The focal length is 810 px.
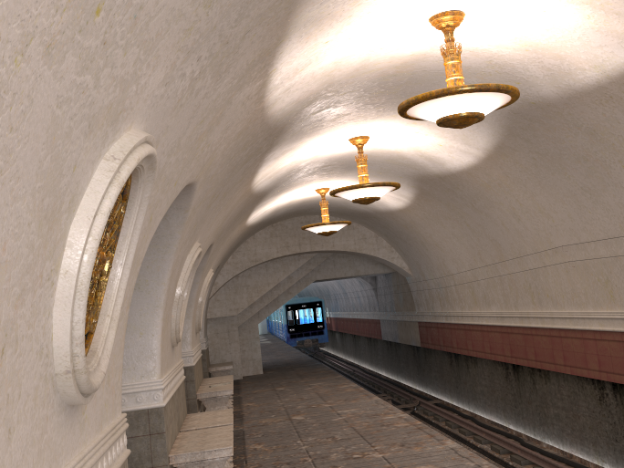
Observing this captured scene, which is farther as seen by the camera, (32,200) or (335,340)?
(335,340)

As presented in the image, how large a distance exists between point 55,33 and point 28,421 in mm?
1399

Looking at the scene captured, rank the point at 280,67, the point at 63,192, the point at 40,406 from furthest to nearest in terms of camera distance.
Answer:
the point at 280,67
the point at 40,406
the point at 63,192

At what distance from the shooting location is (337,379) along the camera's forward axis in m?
18.7

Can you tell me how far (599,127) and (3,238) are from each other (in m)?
7.22

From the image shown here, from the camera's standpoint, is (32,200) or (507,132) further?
(507,132)

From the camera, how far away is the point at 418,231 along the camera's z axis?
57.8 feet

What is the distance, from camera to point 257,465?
9.57 meters

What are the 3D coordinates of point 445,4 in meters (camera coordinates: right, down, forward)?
(1.06, -1.83, 6.30)

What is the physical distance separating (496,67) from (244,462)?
545 centimetres

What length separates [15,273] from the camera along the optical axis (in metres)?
2.49

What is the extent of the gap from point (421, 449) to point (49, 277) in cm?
710

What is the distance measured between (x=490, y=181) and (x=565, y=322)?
238cm

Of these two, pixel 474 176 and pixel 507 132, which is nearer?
pixel 507 132

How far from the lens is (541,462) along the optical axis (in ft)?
38.9

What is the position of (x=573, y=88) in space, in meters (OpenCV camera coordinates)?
(2.60, -1.45, 7.84)

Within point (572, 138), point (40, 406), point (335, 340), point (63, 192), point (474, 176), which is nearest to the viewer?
point (63, 192)

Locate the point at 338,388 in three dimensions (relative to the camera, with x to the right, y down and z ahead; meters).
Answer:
(0.54, 3.15, 16.79)

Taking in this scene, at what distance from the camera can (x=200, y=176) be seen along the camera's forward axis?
6.73m

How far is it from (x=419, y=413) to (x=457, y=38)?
1326cm

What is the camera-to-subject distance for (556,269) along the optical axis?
11.9m

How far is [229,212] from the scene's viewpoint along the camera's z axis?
1163 cm

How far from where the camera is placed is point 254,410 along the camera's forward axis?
585 inches
